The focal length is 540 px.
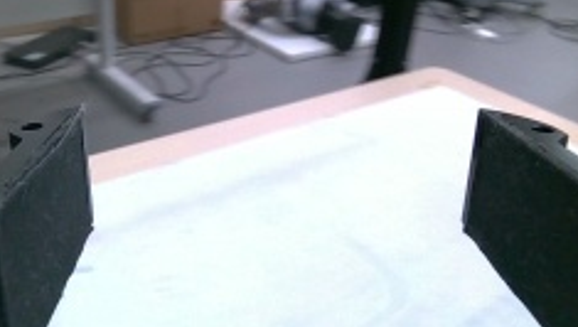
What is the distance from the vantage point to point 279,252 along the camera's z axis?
41.1 centimetres

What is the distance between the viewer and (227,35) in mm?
2675

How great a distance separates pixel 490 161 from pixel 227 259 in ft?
1.028

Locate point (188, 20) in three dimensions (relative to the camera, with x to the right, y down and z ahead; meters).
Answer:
(-0.504, -0.709, 2.571)

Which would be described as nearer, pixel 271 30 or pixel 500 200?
pixel 500 200

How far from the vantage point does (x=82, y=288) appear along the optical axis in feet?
1.164

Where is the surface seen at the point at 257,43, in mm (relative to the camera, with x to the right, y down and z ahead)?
(-163, -594, 2594)

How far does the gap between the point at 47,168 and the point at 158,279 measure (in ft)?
1.002

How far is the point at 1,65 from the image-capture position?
84.57 inches

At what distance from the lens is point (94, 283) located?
35.9 centimetres

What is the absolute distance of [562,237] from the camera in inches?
3.33

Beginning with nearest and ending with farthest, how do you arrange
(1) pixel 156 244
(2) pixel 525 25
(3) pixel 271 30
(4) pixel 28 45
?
1. (1) pixel 156 244
2. (4) pixel 28 45
3. (3) pixel 271 30
4. (2) pixel 525 25

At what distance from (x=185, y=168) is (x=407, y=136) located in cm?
24.3

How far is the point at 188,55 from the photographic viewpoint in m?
2.420

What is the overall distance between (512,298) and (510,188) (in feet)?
1.111

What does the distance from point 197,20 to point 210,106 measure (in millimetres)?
797

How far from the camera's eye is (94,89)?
203.4cm

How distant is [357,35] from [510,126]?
2566 millimetres

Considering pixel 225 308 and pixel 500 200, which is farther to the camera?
pixel 225 308

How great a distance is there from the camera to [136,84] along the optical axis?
1941 millimetres

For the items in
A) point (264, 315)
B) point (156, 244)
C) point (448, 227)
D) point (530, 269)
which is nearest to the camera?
point (530, 269)

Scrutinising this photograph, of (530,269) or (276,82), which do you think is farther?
(276,82)

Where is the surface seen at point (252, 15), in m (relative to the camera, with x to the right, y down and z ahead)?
(-0.199, -0.781, 2.768)
